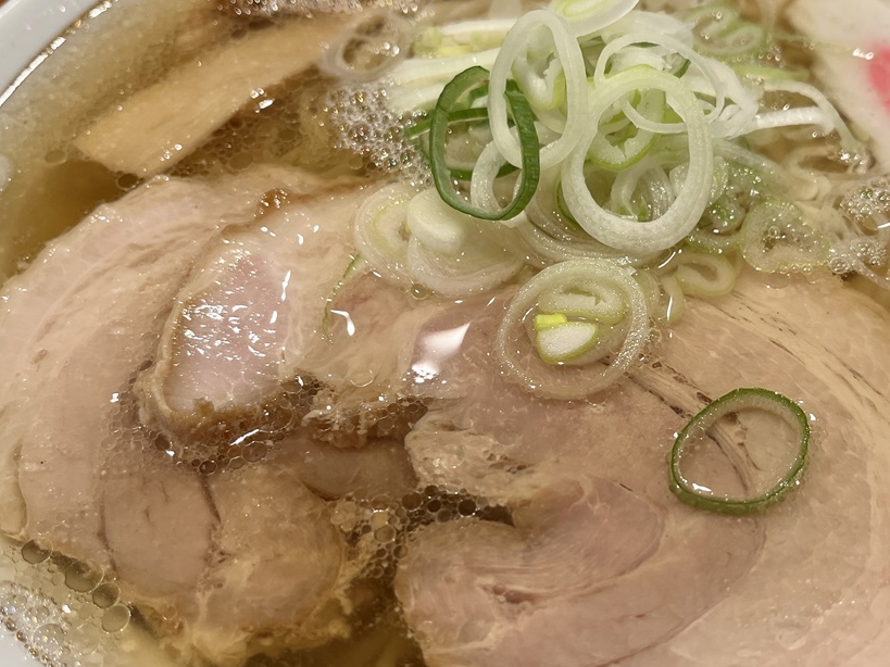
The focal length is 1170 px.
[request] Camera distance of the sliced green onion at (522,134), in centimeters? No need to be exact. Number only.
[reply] 17
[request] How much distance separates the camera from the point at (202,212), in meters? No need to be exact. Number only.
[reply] 0.18
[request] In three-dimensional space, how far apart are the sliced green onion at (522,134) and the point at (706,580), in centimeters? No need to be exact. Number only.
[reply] 7
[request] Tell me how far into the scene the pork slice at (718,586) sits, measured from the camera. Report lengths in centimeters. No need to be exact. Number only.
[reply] 15
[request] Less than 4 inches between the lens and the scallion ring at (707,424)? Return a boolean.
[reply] false
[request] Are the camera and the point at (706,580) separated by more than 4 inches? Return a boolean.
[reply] true
